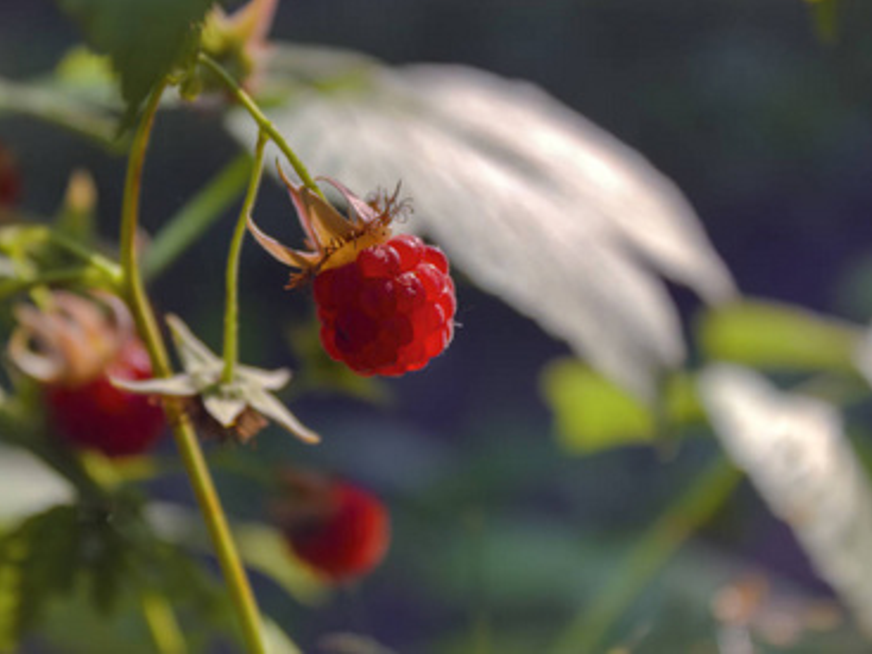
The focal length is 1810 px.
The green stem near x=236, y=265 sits 0.181 meters from the camera.
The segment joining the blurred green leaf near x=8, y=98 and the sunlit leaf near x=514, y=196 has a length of 0.079 meters.
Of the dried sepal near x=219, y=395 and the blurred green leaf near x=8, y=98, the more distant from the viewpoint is the blurred green leaf.
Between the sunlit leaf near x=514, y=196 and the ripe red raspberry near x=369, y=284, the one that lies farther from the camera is the sunlit leaf.
